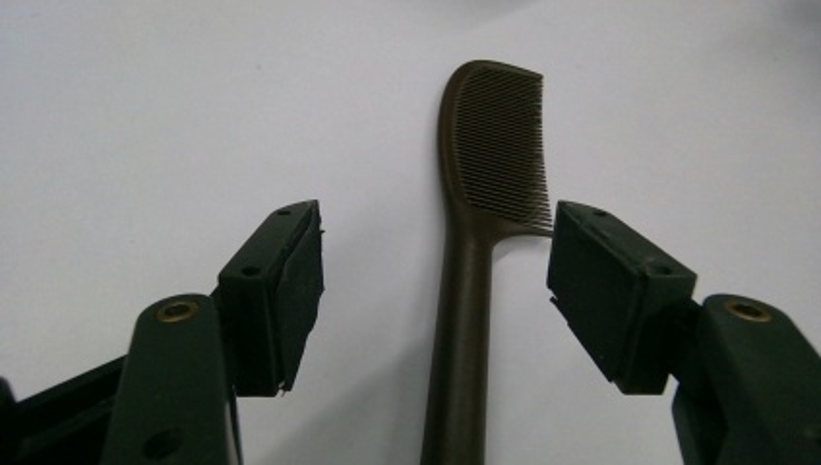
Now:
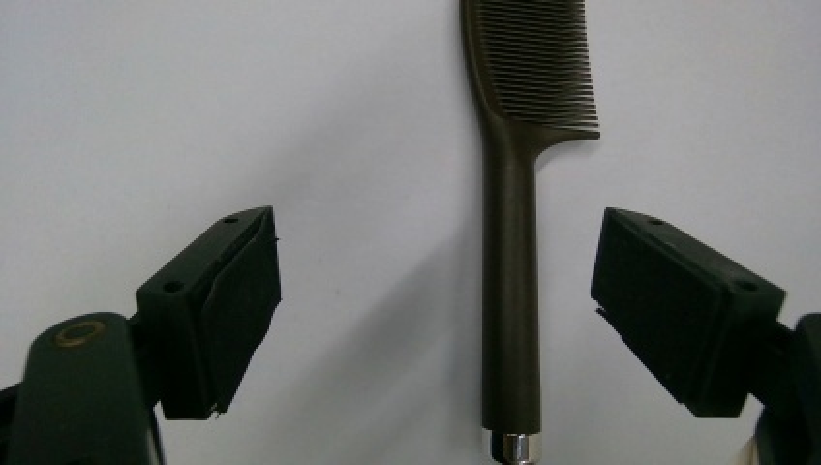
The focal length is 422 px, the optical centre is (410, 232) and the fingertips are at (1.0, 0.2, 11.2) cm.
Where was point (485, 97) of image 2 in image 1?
[451, 187]
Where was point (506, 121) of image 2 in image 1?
[469, 207]
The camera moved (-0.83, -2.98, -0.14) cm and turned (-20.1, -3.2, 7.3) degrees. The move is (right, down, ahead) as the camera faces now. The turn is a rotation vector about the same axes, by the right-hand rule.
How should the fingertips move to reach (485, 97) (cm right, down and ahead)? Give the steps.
In image 1: (451, 187)
Lens distortion: small
Corrected for the turn = (451, 187) rotated by (20.1, 3.2, -7.3) degrees = (464, 17)
Parallax in y = 17 - 97 = -80 px
Pixels from centre = 17 - 232 = -215 px
Depth = (focal length * move down - pixels from centre * move ahead) / parallax = (422 * (-2.98) - (-215) * (-0.14)) / (-80) = (-1257.56 - 30.1) / (-80) = -1287.66 / (-80) = 16.1 cm
Right of the camera = (x - centre x) * depth / focal length = (485 - 410) * 16.1 / 422 = 2.9 cm
Down from the camera = (y - centre y) * depth / focal length = (97 - 232) * 16.1 / 422 = -5.2 cm
Offset = (right, down, depth) - fingertips = (2.9, -5.2, 16.1) - (1.0, 0.2, 11.2) = (1.9, -5.4, 4.9) cm
If I closed now, would that point be between the fingertips? no
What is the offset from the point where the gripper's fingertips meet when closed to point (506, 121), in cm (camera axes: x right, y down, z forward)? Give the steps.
In image 1: (469, 207)
Lens distortion: small
Corrected for the turn = (469, 207) rotated by (20.1, 3.2, -7.3) degrees = (486, 38)
Parallax in y = 38 - 121 = -83 px
Pixels from centre = 38 - 232 = -194 px
Depth = (focal length * move down - pixels from centre * move ahead) / parallax = (422 * (-2.98) - (-194) * (-0.14)) / (-83) = (-1257.56 - 27.16) / (-83) = -1284.72 / (-83) = 15.5 cm
Right of the camera = (x - centre x) * depth / focal length = (506 - 410) * 15.5 / 422 = 3.5 cm
Down from the camera = (y - centre y) * depth / focal length = (121 - 232) * 15.5 / 422 = -4.1 cm
Offset = (right, down, depth) - fingertips = (3.5, -4.1, 15.5) - (1.0, 0.2, 11.2) = (2.5, -4.3, 4.3) cm
If I closed now, would that point be between the fingertips? no
